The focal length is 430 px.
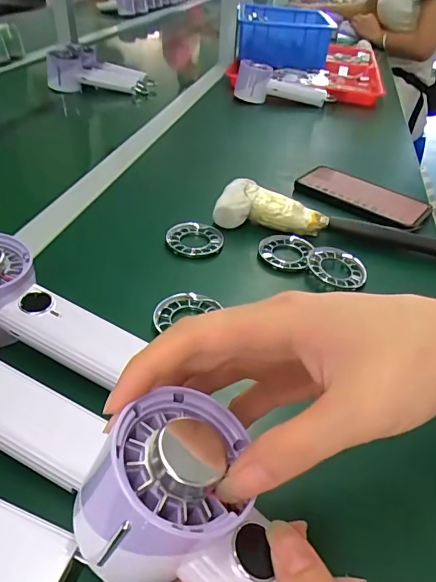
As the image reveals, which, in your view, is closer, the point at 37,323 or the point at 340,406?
the point at 340,406

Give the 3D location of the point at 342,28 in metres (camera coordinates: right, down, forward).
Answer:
(0.460, -0.965, 1.592)

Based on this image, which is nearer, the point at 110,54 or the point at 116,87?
the point at 116,87

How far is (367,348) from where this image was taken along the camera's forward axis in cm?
16.9

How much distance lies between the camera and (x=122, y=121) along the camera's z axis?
89.8cm

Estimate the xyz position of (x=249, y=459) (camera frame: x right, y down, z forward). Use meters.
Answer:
(0.012, 0.065, 0.166)

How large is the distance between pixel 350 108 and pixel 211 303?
0.689 meters

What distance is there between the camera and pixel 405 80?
156.3 centimetres

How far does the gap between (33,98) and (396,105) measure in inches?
30.08

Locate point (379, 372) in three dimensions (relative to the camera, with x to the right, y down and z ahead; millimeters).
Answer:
(62, 31, 166)

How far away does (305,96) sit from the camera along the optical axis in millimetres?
848

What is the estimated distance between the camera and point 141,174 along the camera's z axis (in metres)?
0.489

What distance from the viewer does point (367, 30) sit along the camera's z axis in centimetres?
164.7

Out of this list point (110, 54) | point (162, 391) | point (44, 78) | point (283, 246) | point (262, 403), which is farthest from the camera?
point (110, 54)

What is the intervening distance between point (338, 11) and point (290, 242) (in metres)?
1.686

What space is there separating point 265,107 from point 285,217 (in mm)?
454

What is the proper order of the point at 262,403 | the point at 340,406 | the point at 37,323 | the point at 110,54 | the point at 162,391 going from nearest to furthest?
the point at 340,406 < the point at 162,391 < the point at 262,403 < the point at 37,323 < the point at 110,54

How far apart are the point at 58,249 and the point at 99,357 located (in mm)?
193

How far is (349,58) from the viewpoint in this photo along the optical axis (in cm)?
125.8

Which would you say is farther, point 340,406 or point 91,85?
point 91,85

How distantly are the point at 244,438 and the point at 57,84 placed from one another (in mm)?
844

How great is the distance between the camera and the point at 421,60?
1.519 m

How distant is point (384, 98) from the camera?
92.9 centimetres
